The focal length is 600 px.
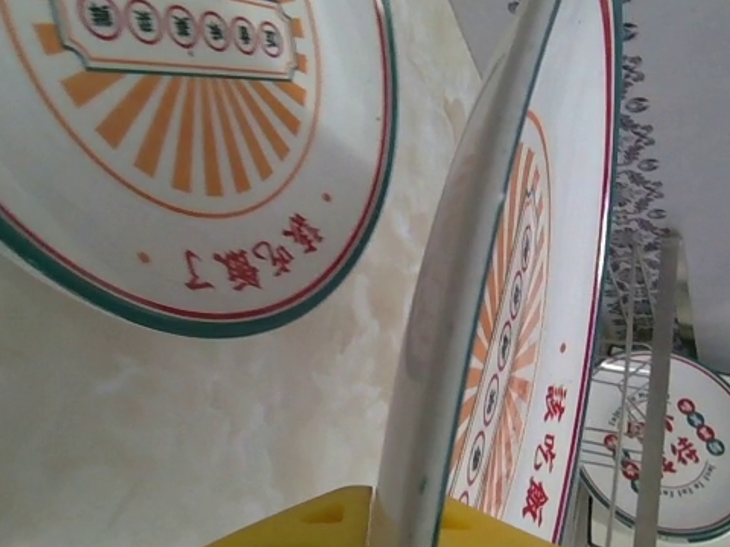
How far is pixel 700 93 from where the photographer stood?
0.389 m

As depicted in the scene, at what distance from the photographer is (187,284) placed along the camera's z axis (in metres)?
0.181

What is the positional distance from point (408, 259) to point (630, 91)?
205 mm

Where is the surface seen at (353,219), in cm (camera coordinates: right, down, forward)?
(-0.5, -2.3, 26.1)

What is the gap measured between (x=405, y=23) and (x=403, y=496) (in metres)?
0.323

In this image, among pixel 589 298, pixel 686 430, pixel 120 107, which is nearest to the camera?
pixel 120 107

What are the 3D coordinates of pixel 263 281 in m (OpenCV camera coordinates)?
(-0.035, 0.003, 0.208)

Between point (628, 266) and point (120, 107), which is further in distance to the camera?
point (628, 266)

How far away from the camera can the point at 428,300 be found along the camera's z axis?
0.065 m

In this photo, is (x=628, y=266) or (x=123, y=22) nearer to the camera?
(x=123, y=22)

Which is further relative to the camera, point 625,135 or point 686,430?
point 686,430

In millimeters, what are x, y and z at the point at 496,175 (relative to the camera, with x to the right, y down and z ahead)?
(14, -11, 65)

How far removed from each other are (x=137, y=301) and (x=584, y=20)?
13.0 cm

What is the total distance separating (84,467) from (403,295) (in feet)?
0.635

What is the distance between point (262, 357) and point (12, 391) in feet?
0.308

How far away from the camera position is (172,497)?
19.7 cm

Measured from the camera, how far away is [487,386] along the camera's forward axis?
5.56 inches

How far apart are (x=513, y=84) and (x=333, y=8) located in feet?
0.664

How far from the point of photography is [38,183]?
15.3 centimetres

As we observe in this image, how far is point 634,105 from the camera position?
411 mm

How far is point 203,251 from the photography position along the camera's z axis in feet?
0.627

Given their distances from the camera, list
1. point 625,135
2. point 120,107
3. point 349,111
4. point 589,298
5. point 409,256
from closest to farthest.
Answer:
point 120,107
point 589,298
point 349,111
point 409,256
point 625,135

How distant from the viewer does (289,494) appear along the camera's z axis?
0.806 ft
